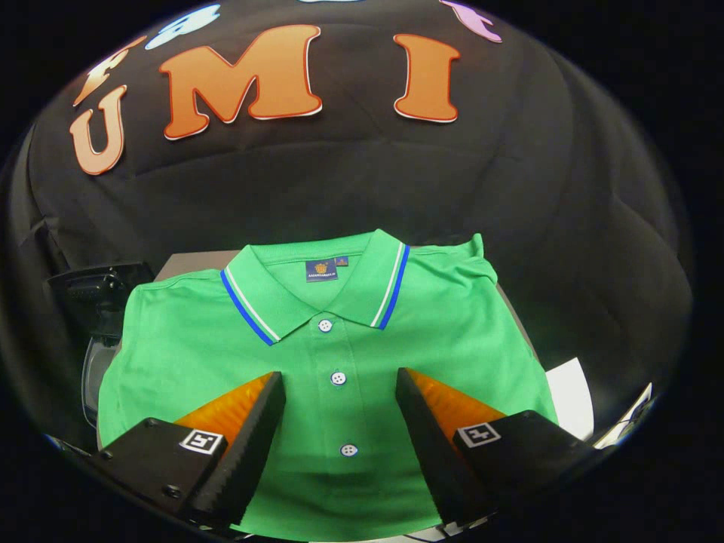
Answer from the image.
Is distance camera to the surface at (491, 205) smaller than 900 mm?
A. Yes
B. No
A. Yes
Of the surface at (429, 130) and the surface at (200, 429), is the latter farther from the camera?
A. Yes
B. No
B. No
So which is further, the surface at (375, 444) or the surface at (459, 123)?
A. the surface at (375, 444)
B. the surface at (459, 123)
B. the surface at (459, 123)
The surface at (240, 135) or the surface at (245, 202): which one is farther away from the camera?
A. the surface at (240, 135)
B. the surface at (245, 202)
B. the surface at (245, 202)
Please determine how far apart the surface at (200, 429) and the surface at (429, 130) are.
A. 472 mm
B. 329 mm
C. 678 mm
C. 678 mm
